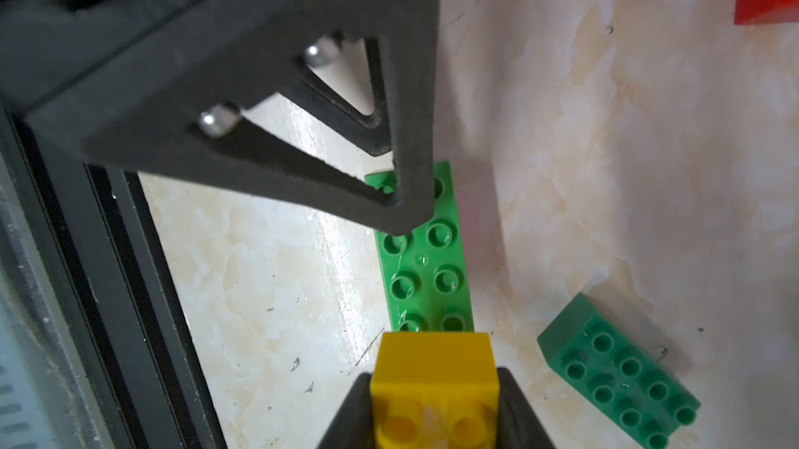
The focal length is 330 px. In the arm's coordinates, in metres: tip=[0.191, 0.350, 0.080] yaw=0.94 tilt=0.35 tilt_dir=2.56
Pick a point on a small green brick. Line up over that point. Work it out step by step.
Small green brick: at (587, 349)
Spot straight below the gripper: (440, 394)
Gap right in the picture ~ 0.064 m
Gap up in the picture ~ -0.014 m (as if seen from straight overhead; perspective puts the point's pixel above the landing spot)
Picture right, in the arm's axes = (cos(yaw), sin(yaw)) = (cos(0.94), sin(0.94)) = (0.590, 0.808)
Picture up, in the arm's axes = (-sin(yaw), cos(yaw)) = (-0.808, 0.590)
Move = gap right * picture right + gap up * picture up = 0.064 * (0.590, 0.808) + (-0.014) * (-0.808, 0.590) = (0.049, 0.043) m
Target = tip + move = (0.191, 0.350) + (0.049, 0.043) = (0.240, 0.393) m
Distance to move = sqrt(0.049**2 + 0.043**2) = 0.065 m
Lined up before moving (within 0.02 m)? 0.065 >= 0.02, so no
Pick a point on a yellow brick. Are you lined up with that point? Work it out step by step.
Yellow brick: at (435, 386)
Spot straight below the gripper: (440, 394)
Gap right in the picture ~ -0.001 m
Gap up in the picture ~ 0.010 m
Picture right, in the arm's axes = (cos(yaw), sin(yaw)) = (cos(0.94), sin(0.94)) = (0.590, 0.808)
Picture up, in the arm's axes = (-sin(yaw), cos(yaw)) = (-0.808, 0.590)
Move = gap right * picture right + gap up * picture up = -0.001 * (0.590, 0.808) + 0.010 * (-0.808, 0.590) = (-0.009, 0.005) m
Target = tip + move = (0.191, 0.350) + (-0.009, 0.005) = (0.182, 0.355) m
Distance to move = sqrt((-0.009)**2 + 0.005**2) = 0.010 m
Lined up (within 0.02 m)? 0.010 < 0.02, so yes
